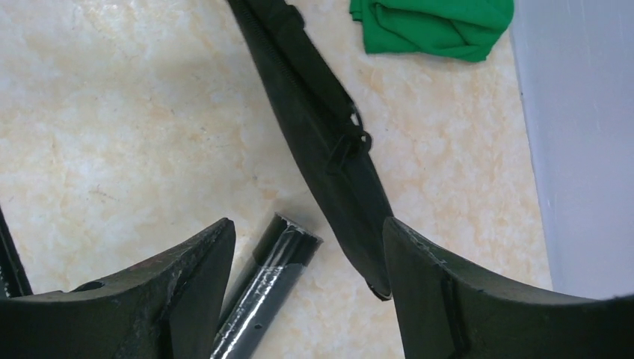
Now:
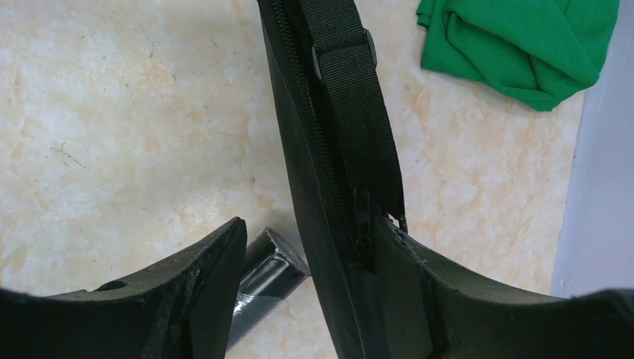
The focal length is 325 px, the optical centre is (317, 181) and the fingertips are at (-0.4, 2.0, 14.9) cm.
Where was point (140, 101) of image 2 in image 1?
[150, 136]
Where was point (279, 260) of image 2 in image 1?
[293, 233]
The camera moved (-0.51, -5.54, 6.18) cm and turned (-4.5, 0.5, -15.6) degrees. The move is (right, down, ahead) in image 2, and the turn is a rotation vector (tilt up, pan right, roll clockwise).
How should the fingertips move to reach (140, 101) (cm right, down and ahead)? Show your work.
In image 1: (150, 136)
Lens distortion: small
Without the rotation = (150, 136) rotated by (4.5, -0.5, 15.6) degrees = (165, 65)
Disparity in y = 65 - 101 = -36 px
Pixels from centre = 65 - 181 = -116 px
Depth = (focal length * move down - pixels from centre * move ahead) / disparity = (325 * (-5.54) - (-116) * 6.18) / (-36) = (-1800.5 - (-716.88)) / (-36) = -1083.62 / (-36) = 30.1 cm
Right of the camera ≈ -16.6 cm
Down from the camera ≈ -7.5 cm
Offset = (right, down, depth) - fingertips = (-16.6, -7.5, 30.1) - (-0.4, 2.0, 14.9) = (-16.2, -9.5, 15.2) cm
Is that point where the fingertips would close? no
